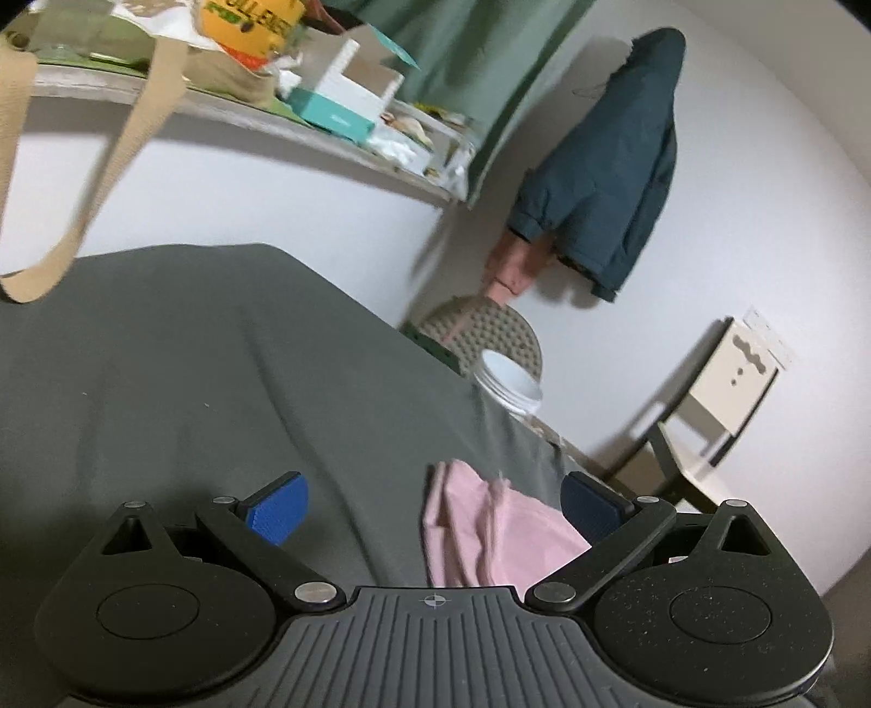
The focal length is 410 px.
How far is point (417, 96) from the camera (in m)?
0.897
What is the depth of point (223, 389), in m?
0.239
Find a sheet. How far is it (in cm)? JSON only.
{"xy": [190, 381], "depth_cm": 22.4}
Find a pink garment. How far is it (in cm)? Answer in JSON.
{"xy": [490, 538], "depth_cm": 26.1}
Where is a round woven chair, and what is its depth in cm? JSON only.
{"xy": [490, 332], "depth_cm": 148.2}
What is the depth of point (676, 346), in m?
1.382
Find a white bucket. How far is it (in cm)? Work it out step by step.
Position in the image: (511, 381)
Endpoints: (478, 360), (539, 407)
Size in pixels = sqrt((539 - 478)^2 + (407 - 360)^2) = 77 px
Real size ≈ 24.1 cm
Distance = focal length * real size / size in pixels = 410 * 24.1 / 77 = 128.3 cm
